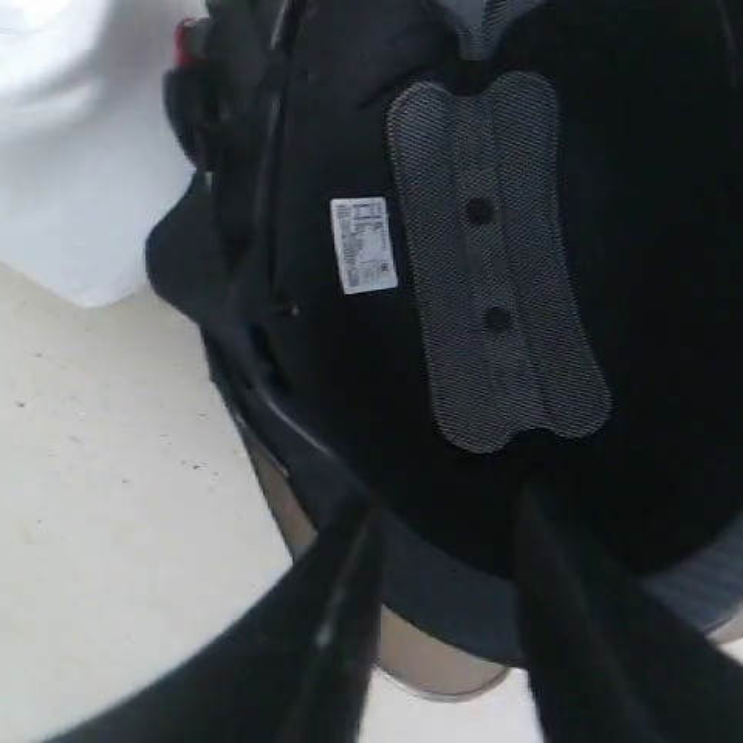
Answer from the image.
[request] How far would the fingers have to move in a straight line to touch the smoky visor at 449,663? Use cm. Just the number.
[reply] 18.1
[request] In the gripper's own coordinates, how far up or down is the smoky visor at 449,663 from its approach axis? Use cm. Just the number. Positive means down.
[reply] 13.6
